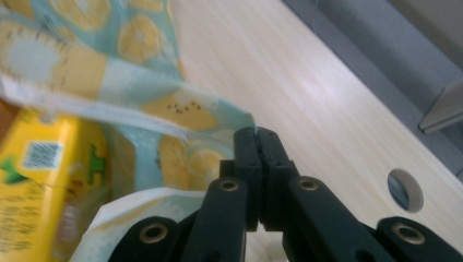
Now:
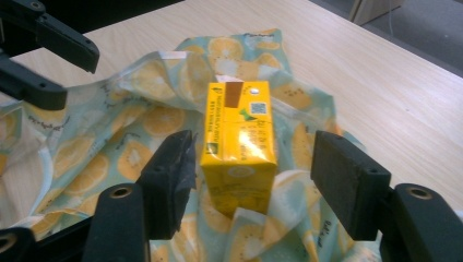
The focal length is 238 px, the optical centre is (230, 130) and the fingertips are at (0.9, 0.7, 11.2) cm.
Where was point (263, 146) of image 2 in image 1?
[25, 245]
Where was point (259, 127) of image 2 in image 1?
[28, 198]
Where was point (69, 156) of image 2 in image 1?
out of view
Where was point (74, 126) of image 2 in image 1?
out of view
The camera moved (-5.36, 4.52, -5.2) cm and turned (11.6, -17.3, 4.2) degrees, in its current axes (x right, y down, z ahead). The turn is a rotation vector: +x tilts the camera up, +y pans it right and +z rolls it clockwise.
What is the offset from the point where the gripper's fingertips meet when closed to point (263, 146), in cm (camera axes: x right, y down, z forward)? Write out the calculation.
Match in image 1: (25, 245)
Lens distortion: small
Without the rotation = (25, 245) rotated by (-11.6, 17.3, -4.2) degrees = (120, 294)
Disparity in y = 294 - 146 = 148 px
Pixels from centre = 294 - 130 = 164 px
Depth = (focal length · move down - pixels from centre · move ahead) / disparity = (238 · 4.52 - 164 · (-5.2)) / 148 = (1075.76 - (-852.8)) / 148 = 1928.56 / 148 = 13.0 cm
Right of the camera = (x - centre x) · depth / focal length = (263 - 230) · 13.0 / 238 = 1.8 cm
Down from the camera = (y - centre y) · depth / focal length = (146 - 130) · 13.0 / 238 = 0.9 cm
From the fingertips = (right, down, depth) - fingertips = (1.8, 0.9, 13.0) - (0.9, 0.7, 11.2) = (0.9, 0.2, 1.8) cm
Between the fingers? no
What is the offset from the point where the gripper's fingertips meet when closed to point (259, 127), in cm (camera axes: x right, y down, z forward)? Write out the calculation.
Match in image 1: (28, 198)
Lens distortion: small
Without the rotation = (28, 198) rotated by (-11.6, 17.3, -4.2) degrees = (125, 247)
Disparity in x = 125 - 259 = -134 px
Pixels from centre = 125 - 230 = -105 px
Depth = (focal length · move right - pixels from centre · move ahead) / disparity = (238 · (-5.36) - (-105) · (-5.2)) / (-134) = (-1275.68 - 546) / (-134) = -1821.68 / (-134) = 13.6 cm
Right of the camera = (x - centre x) · depth / focal length = (259 - 230) · 13.6 / 238 = 1.7 cm
Down from the camera = (y - centre y) · depth / focal length = (127 - 130) · 13.6 / 238 = -0.2 cm
From the fingertips = (right, down, depth) - fingertips = (1.7, -0.2, 13.6) - (0.9, 0.7, 11.2) = (0.8, -0.9, 2.4) cm
Between the fingers? no
